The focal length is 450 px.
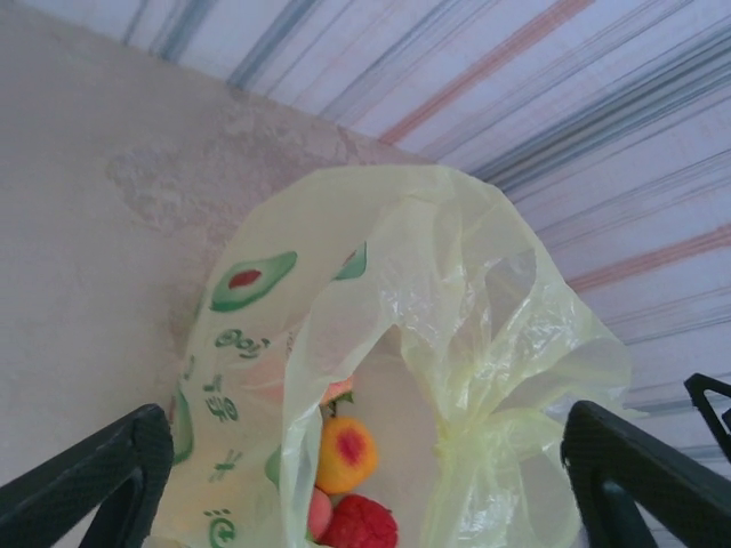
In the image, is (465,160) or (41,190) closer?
(41,190)

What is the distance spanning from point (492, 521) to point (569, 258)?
2.181ft

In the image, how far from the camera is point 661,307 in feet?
2.293

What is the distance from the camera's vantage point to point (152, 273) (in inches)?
14.48

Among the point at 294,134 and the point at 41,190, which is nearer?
the point at 41,190

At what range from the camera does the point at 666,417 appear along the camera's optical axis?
2.264ft

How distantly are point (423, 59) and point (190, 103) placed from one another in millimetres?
283

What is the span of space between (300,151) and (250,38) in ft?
0.462

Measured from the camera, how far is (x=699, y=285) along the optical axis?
26.27 inches

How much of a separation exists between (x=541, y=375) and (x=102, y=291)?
0.329 meters

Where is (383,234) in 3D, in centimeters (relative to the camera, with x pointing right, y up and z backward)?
(1.1, 1.8, -22.0)

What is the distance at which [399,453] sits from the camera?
492mm

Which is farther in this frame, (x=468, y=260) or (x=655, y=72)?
(x=655, y=72)

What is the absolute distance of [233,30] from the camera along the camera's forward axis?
44.3 centimetres

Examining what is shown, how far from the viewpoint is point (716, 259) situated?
655 millimetres

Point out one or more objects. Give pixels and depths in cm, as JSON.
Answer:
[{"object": "red fruit", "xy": [361, 525], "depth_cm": 36.3}, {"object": "orange fruit", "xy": [346, 453], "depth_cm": 38.2}]

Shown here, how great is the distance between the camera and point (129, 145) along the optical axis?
1.288 ft

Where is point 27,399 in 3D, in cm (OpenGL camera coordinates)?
(-21.2, -8.1, -28.0)
